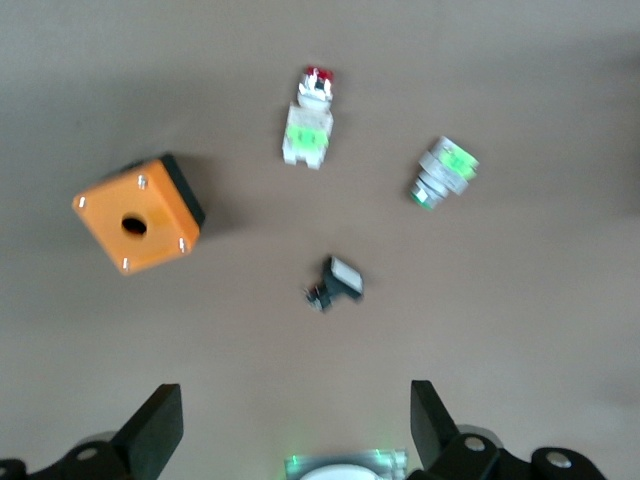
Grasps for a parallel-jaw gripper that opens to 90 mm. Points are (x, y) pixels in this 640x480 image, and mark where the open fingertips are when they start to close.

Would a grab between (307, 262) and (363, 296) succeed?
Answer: Yes

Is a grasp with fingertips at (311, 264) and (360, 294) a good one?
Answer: Yes

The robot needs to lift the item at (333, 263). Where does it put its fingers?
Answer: [[317, 313], [352, 255]]

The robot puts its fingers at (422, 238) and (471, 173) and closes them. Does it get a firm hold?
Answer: No

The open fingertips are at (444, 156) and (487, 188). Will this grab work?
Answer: No

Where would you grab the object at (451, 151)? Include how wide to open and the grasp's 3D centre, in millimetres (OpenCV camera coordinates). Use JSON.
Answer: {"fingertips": [[421, 146], [448, 191]], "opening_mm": 57, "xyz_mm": [110, -73, 379]}

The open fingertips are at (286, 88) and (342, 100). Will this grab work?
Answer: Yes

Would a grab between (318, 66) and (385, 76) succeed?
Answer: No

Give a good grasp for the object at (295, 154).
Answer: [[277, 108], [341, 123]]

